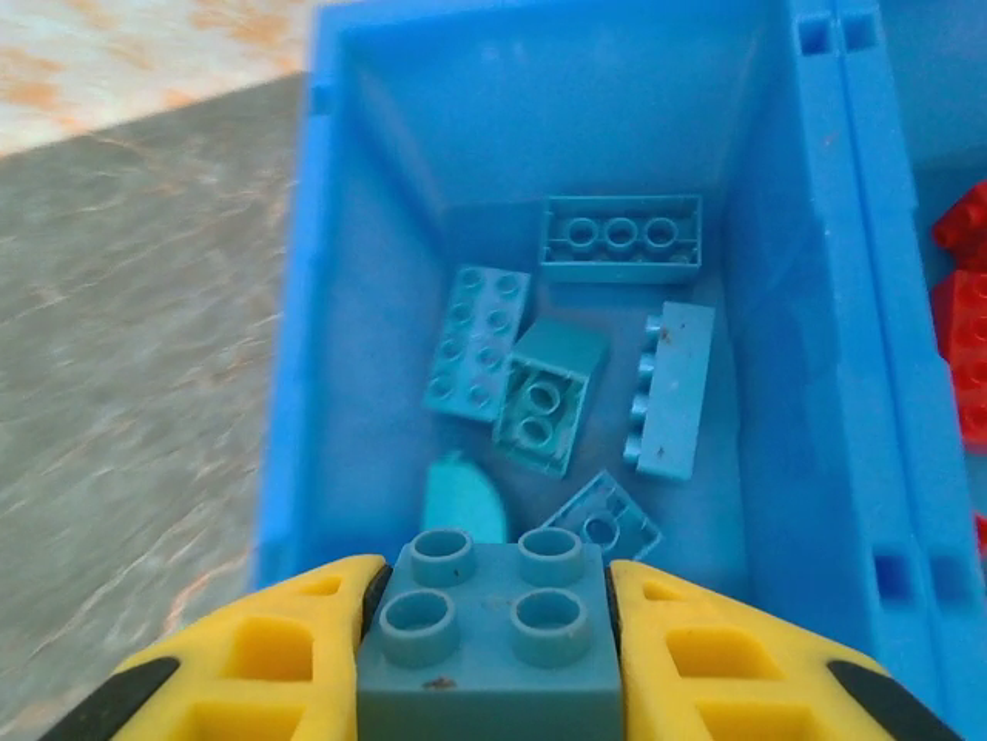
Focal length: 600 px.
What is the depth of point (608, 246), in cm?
24.6
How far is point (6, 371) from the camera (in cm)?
32.1
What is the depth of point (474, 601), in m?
0.076
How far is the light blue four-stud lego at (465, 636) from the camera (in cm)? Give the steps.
True size ≈ 2.8 cm
Opposite edges: (367, 636), (613, 636)
Size in pixels = 613 − 367 = 246 px
Distance = focal length × true size ÷ size in pixels = 600 × 2.8 ÷ 246 = 6.8 cm
